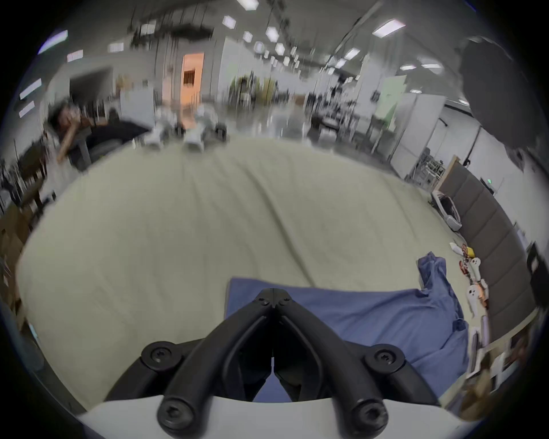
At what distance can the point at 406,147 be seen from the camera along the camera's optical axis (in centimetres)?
218.2

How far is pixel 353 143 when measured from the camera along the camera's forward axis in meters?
3.271

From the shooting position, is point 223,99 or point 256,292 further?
point 223,99

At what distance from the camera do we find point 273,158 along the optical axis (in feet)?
1.776

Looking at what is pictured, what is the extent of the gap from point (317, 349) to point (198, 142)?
0.643 metres

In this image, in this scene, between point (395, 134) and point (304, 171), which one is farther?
point (395, 134)

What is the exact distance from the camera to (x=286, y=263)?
25.1cm

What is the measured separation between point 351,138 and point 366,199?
3610 millimetres

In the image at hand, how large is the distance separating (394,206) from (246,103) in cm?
543.3

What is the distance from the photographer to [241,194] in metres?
0.358

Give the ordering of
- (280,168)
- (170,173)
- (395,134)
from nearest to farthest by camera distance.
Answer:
(170,173), (280,168), (395,134)

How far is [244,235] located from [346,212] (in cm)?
26.3

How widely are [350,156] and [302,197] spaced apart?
2580 mm

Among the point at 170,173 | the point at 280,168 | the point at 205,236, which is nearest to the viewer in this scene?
the point at 205,236

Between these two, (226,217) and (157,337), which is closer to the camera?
(157,337)

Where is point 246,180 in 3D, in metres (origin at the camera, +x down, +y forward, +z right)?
(-0.101, 0.404, -0.072)

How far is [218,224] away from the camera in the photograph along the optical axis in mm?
283

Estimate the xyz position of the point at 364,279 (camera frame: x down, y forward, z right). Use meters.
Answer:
(0.106, 0.253, 0.162)

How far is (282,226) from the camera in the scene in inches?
12.18

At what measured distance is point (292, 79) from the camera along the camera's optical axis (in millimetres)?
4584

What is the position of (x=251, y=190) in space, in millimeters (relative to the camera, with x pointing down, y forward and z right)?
(-71, 376, -54)

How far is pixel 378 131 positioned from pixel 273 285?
14.812 feet

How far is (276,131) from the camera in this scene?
2812mm
